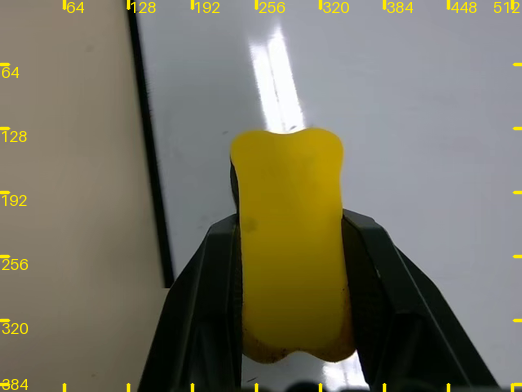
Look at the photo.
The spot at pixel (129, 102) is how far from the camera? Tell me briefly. Approximately 12.0 centimetres.
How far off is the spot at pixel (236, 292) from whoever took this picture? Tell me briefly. Looks like 6.9 centimetres.
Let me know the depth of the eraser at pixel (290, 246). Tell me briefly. Roughly 8.3 centimetres.
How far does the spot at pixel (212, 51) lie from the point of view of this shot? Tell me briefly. I'd say 12.5 centimetres.
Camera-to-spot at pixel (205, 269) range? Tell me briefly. It's roughly 6.9 centimetres from the lens.
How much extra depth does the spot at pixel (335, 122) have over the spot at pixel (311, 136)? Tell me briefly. It's 2.7 centimetres deeper.
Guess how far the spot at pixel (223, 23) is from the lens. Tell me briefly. Depth: 12.6 centimetres.
